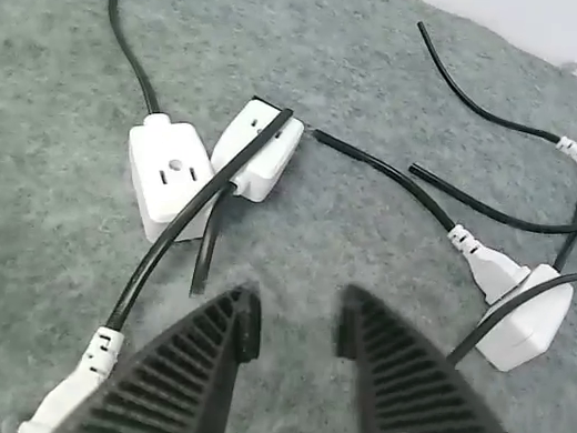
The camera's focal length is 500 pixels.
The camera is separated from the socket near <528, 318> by 208 mm.
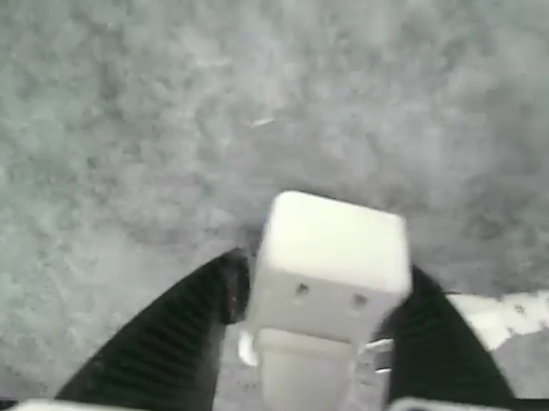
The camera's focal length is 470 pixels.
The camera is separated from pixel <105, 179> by 113 mm.
